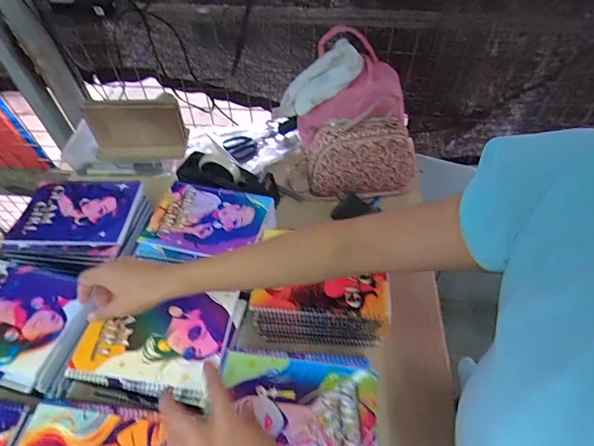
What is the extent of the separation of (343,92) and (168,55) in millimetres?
440

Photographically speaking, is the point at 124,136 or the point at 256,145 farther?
the point at 256,145

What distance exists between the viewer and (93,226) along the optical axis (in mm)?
648

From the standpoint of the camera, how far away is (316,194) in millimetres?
826

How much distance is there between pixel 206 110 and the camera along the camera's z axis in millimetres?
1001

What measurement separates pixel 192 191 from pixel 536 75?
2.933ft

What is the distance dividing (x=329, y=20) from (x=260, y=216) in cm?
47.9

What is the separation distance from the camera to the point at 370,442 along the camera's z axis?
423 mm

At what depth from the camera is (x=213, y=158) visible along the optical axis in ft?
2.440

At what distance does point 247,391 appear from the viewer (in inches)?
18.35

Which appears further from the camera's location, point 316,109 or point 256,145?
point 256,145

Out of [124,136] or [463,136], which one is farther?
[463,136]

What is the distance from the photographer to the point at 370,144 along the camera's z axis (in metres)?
0.732

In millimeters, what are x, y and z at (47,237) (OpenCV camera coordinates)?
(-438, 25, 637)

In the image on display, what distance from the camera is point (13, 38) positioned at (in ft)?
2.675

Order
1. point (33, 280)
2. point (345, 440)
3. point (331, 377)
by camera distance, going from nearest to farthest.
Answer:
point (345, 440), point (331, 377), point (33, 280)

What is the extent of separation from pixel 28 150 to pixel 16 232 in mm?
669

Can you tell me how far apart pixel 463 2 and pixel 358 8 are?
0.233 m

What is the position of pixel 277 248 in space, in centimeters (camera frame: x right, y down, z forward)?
(-2.2, 2.9, 40.8)

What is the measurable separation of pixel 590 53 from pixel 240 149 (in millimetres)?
908

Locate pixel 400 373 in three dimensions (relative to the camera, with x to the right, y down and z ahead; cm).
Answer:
(16.5, 24.1, 57.9)

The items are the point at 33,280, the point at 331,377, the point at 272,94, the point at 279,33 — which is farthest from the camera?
the point at 272,94

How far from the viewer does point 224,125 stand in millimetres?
1032
